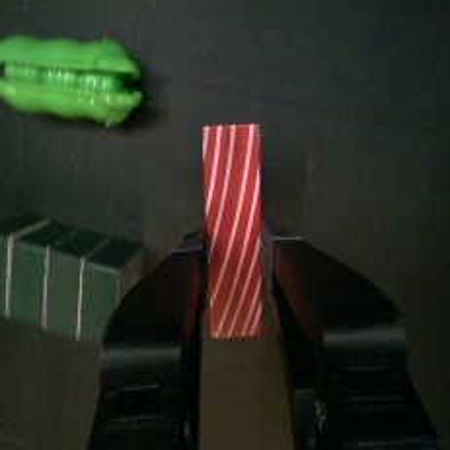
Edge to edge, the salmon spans 23 millimetres.
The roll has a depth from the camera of 170 millimetres.
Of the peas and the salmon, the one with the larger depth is the peas.
